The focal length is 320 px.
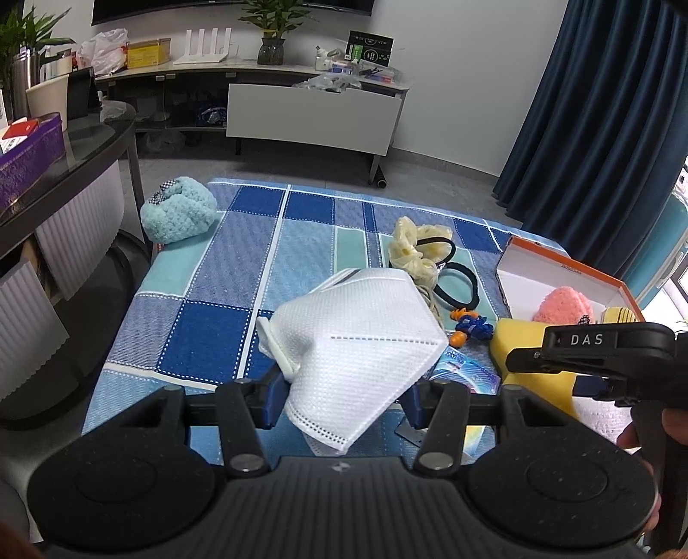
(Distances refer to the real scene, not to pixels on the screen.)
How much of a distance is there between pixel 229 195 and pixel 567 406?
0.408m

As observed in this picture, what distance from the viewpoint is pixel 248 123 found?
0.983m

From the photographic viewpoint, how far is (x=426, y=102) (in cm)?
135.1

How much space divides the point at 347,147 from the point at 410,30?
0.730 meters

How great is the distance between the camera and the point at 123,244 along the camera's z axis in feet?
2.553

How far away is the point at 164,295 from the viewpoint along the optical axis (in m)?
0.236

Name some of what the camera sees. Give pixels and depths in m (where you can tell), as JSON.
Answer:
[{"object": "white low cabinet", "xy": [310, 116], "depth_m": 0.985}, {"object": "dark glass-topped table", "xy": [64, 173]}, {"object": "white face mask", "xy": [356, 340], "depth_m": 0.114}, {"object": "blue checked cloth", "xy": [206, 275], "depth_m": 0.260}]

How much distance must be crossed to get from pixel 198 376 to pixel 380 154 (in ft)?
3.624

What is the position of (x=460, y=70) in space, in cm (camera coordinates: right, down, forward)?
(57.7, -108.3, 120.3)

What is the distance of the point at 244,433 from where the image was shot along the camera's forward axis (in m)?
0.070

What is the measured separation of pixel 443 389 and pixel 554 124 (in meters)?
1.539

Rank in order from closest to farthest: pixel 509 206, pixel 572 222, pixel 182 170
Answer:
pixel 572 222 → pixel 182 170 → pixel 509 206

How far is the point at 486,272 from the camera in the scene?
34.7 centimetres

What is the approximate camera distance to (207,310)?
0.236 meters

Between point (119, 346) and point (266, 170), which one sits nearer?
point (119, 346)

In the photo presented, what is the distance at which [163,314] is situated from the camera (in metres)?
0.223

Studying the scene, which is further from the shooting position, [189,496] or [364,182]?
[364,182]

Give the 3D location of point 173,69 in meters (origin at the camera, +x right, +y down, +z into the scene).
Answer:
(-0.661, -0.877, 0.890)
